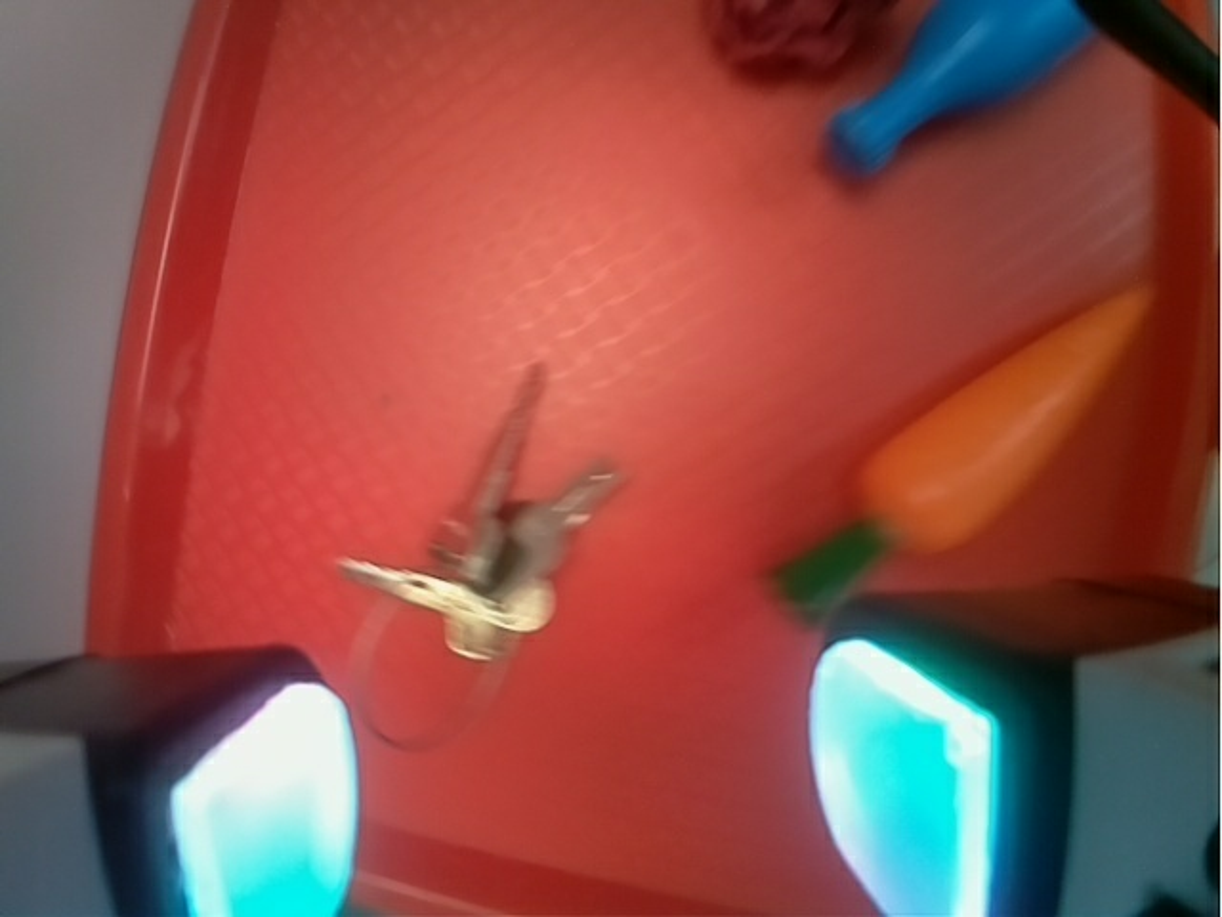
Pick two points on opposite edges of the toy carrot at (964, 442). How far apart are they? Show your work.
Real size ≈ 2.9 cm
Opposite edges: (935, 405), (1011, 503)
Size in the image = sqrt((1011 - 935)^2 + (503 - 405)^2) = 124 px
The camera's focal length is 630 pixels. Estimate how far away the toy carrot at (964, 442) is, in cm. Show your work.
Depth = focal length * real size / size in the image = 630 * 2.9 / 124 = 14.7 cm
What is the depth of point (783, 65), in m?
0.161
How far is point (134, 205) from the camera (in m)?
0.179
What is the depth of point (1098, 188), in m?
0.157
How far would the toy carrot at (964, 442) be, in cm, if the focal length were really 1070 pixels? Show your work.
Depth = focal length * real size / size in the image = 1070 * 2.9 / 124 = 25.0 cm
